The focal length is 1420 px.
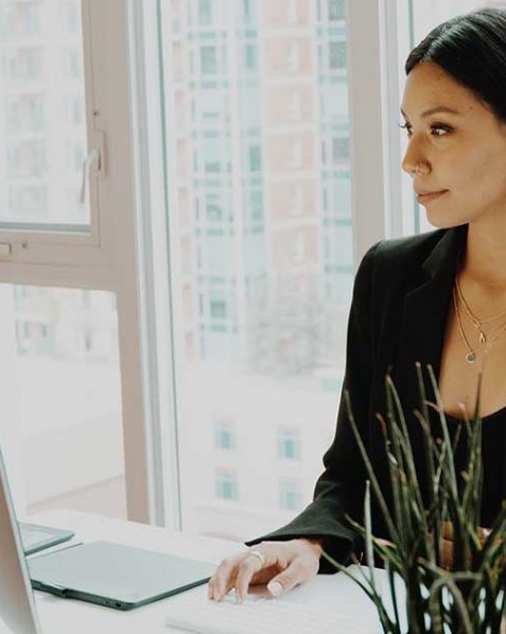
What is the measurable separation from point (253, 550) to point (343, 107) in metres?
1.15

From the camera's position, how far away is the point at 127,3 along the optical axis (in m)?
2.91

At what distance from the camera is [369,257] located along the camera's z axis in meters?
2.22

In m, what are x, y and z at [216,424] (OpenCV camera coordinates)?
(-0.08, 0.22, 2.99)

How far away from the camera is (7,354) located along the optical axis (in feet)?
11.2

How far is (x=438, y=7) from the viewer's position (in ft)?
8.39

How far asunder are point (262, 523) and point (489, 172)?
1.18m

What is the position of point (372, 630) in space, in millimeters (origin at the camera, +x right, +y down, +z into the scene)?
(127, 333, 1538)

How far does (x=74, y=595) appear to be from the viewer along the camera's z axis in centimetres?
174

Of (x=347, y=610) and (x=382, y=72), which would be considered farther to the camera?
(x=382, y=72)

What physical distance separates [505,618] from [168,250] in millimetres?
2036

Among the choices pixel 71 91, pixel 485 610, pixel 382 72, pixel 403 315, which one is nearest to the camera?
pixel 485 610

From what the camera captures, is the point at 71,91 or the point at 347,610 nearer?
the point at 347,610

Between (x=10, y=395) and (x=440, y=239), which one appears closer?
(x=440, y=239)

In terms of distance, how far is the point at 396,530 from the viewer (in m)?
1.05

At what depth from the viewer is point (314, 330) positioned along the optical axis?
2796 mm

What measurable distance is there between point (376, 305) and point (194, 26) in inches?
38.0

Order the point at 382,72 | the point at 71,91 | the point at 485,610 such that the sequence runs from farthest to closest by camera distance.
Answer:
1. the point at 71,91
2. the point at 382,72
3. the point at 485,610

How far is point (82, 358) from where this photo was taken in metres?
3.25

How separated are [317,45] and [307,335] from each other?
564 mm

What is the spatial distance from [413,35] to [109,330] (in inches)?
39.6

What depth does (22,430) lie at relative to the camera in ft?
11.2

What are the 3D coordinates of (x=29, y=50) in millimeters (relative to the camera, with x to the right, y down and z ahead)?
(-508, -604, 3202)
